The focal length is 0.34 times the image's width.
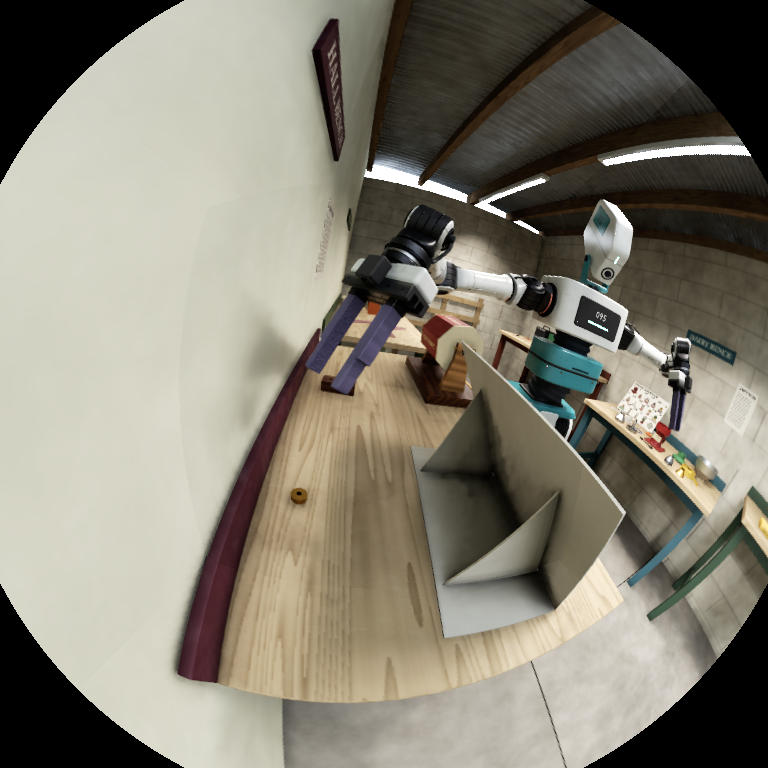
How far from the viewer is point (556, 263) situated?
8.626 feet

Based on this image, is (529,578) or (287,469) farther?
(287,469)

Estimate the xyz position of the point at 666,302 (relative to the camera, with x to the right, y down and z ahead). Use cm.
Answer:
(238.7, -68.9, 118.0)

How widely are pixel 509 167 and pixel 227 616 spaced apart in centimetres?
304.7

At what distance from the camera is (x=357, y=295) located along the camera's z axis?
350 millimetres

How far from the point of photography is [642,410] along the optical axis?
1.342 m

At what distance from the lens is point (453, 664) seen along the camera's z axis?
0.570 feet

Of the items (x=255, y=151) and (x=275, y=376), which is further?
(x=275, y=376)

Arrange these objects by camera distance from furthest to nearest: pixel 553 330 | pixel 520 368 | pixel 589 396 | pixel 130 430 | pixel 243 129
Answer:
pixel 520 368
pixel 553 330
pixel 589 396
pixel 243 129
pixel 130 430

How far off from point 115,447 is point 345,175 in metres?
1.270

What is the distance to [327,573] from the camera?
282mm

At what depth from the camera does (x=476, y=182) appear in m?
2.244

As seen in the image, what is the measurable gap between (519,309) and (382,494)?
367.8 cm

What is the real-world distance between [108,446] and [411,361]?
3.360 feet

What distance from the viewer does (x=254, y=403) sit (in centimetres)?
39.3

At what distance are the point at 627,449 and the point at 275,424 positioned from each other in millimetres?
2642

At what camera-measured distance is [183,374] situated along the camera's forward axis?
0.175 m

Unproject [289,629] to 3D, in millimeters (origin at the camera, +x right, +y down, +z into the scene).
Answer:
(-111, 287, 194)

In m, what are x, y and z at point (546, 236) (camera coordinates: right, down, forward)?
(2.298, -2.086, 2.774)

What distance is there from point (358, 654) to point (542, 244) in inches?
166.06

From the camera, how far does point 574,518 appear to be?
183mm

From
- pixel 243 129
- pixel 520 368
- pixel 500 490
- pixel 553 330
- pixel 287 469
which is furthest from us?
pixel 520 368

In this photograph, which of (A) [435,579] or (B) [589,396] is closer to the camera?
(A) [435,579]
